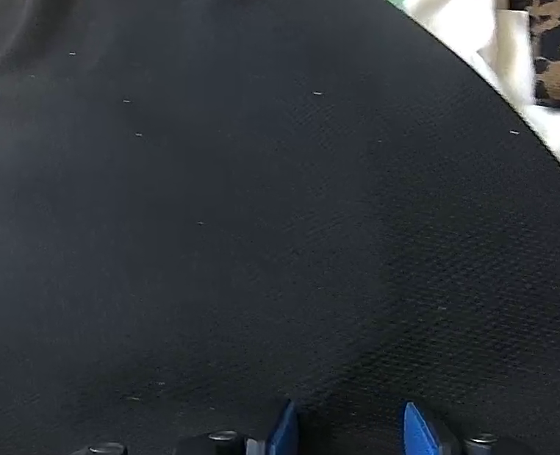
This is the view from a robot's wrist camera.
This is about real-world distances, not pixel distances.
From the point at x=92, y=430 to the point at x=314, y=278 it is 3.7 inches.
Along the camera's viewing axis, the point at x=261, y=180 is 7.8 inches out.
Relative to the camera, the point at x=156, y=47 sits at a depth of 10.4 inches.
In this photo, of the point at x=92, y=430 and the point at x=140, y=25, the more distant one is the point at x=140, y=25.
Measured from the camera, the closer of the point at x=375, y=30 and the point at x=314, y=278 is the point at x=314, y=278.
